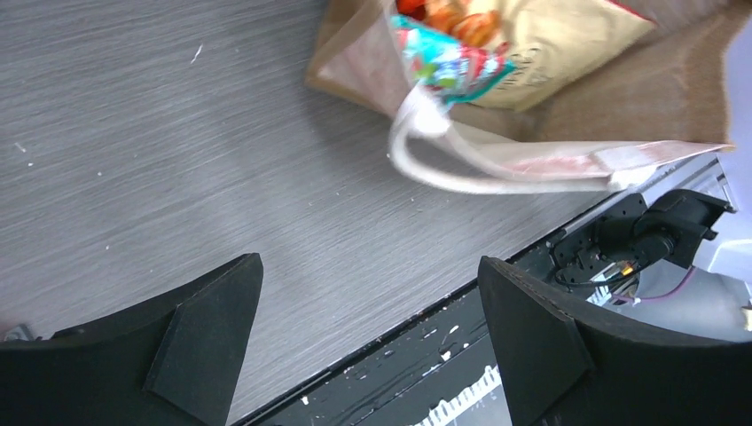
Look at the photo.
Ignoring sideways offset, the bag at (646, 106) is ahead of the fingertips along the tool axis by 244mm.
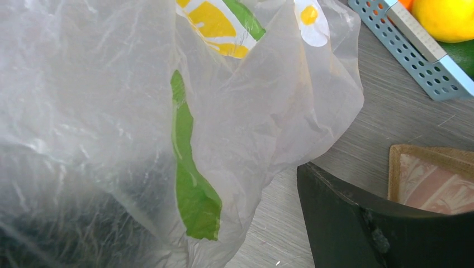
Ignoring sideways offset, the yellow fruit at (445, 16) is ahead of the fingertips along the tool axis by 165mm.
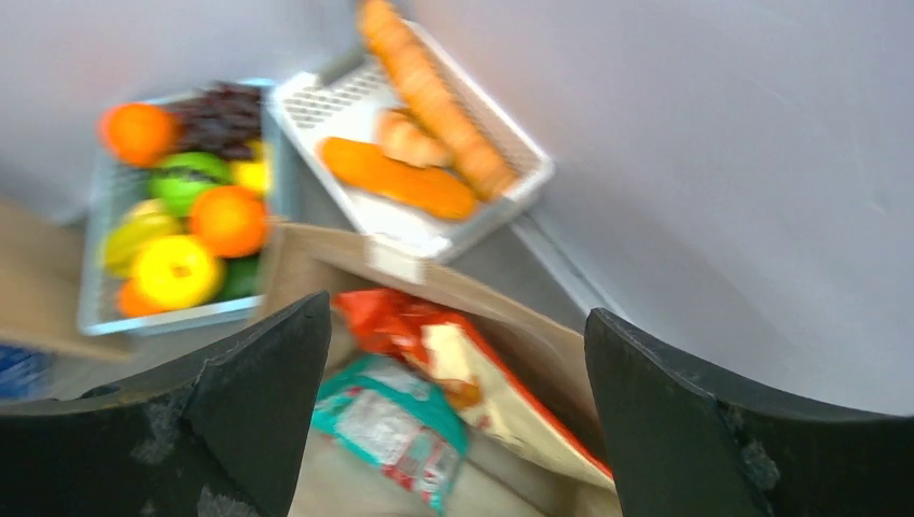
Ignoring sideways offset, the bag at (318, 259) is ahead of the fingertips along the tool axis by 136mm.
